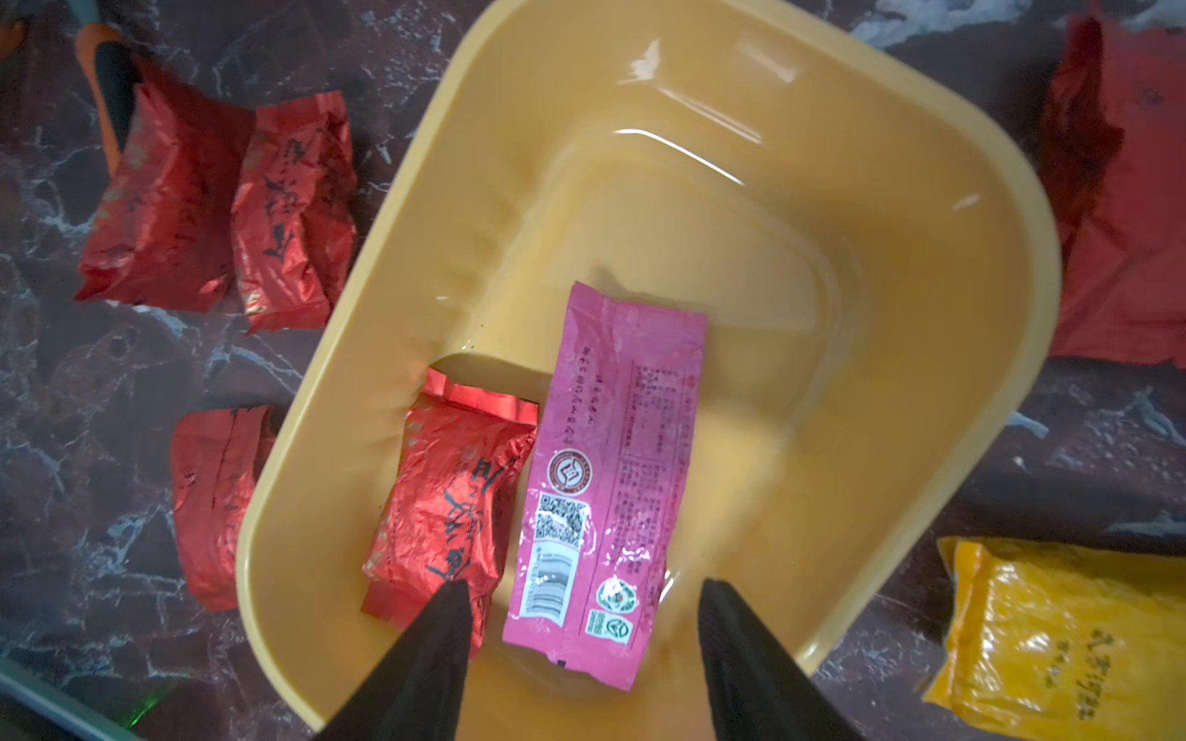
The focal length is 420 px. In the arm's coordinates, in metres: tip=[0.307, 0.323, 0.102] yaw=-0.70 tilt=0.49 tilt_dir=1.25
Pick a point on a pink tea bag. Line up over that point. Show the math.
Pink tea bag: pixel (607, 477)
Going straight down, the gripper lands at: (610, 523)
Gap right in the image ~ -0.002 m
Gap up in the image ~ 0.014 m
Image right, in the arm's axes = (cos(yaw), sin(yaw)) = (cos(-0.70), sin(-0.70)) = (0.765, -0.644)
Image up, in the arm's axes = (-sin(yaw), cos(yaw)) = (0.644, 0.765)
Move = gap right * image right + gap up * image up = -0.002 * (0.765, -0.644) + 0.014 * (0.644, 0.765) = (0.007, 0.012) m
Goal = tip + move = (0.307, 0.323) + (0.007, 0.012) = (0.314, 0.335) m
Length of the move = sqrt(0.007**2 + 0.012**2) = 0.014 m
Lined up already (within 0.02 m)? 0.014 < 0.02, so yes
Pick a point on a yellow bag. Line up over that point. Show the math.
Yellow bag: pixel (1064, 665)
Going straight down, the gripper lands at: (610, 523)
Gap right in the image ~ 0.136 m
Gap up in the image ~ -0.032 m
Image right, in the arm's axes = (cos(yaw), sin(yaw)) = (cos(-0.70), sin(-0.70)) = (0.765, -0.644)
Image up, in the arm's axes = (-sin(yaw), cos(yaw)) = (0.644, 0.765)
Move = gap right * image right + gap up * image up = 0.136 * (0.765, -0.644) + (-0.032) * (0.644, 0.765) = (0.083, -0.112) m
Goal = tip + move = (0.307, 0.323) + (0.083, -0.112) = (0.390, 0.211) m
Length of the move = sqrt(0.083**2 + (-0.112)**2) = 0.139 m
Lined up already (within 0.02 m)? 0.139 >= 0.02, so no
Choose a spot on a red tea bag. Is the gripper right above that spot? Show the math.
Red tea bag: pixel (298, 181)
Going straight down, the gripper lands at: (610, 523)
Gap right in the image ~ -0.126 m
Gap up in the image ~ 0.117 m
Image right, in the arm's axes = (cos(yaw), sin(yaw)) = (cos(-0.70), sin(-0.70)) = (0.765, -0.644)
Image up, in the arm's axes = (-sin(yaw), cos(yaw)) = (0.644, 0.765)
Move = gap right * image right + gap up * image up = -0.126 * (0.765, -0.644) + 0.117 * (0.644, 0.765) = (-0.021, 0.171) m
Goal = tip + move = (0.307, 0.323) + (-0.021, 0.171) = (0.286, 0.494) m
Length of the move = sqrt((-0.021)**2 + 0.171**2) = 0.172 m
Lined up (within 0.02 m)? 0.172 >= 0.02, so no
